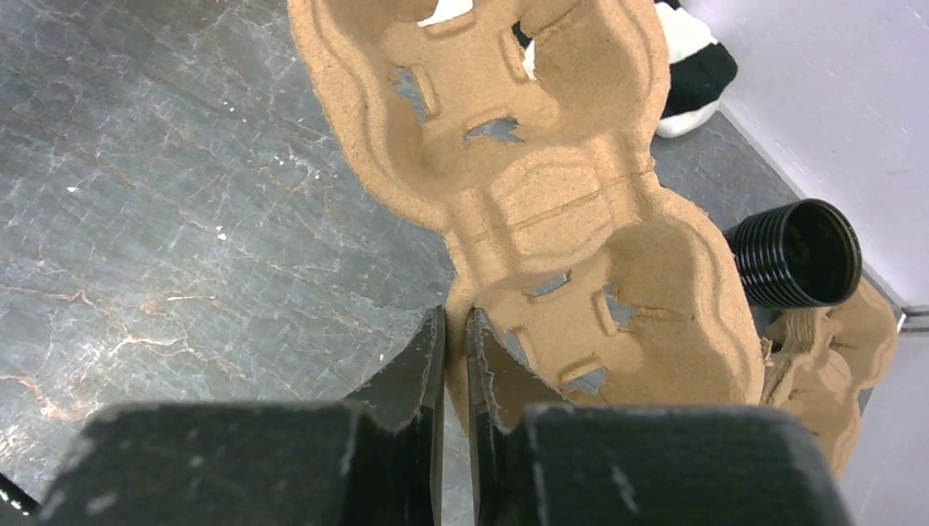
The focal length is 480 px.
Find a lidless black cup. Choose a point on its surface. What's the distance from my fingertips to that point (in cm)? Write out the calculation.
Where the fingertips would meet: at (457, 318), depth ~ 15.0 cm
Lidless black cup: at (814, 254), depth ~ 41.6 cm
Forward = object depth - fingertip depth = 41.6 - 15.0 = 26.6 cm
Right of the fingertips ~ 31.4 cm
Down from the fingertips ~ -2.6 cm
Distance = sqrt(forward**2 + right**2 + down**2) = sqrt(26.6**2 + 31.4**2 + (-2.6)**2) = 41.2 cm
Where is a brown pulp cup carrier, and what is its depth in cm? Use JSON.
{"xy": [547, 205], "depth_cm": 13.9}
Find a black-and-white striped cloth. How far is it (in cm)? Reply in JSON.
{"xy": [704, 68], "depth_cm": 47.6}
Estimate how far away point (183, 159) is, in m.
0.383
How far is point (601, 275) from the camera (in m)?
0.175
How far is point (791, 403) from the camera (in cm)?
46.3
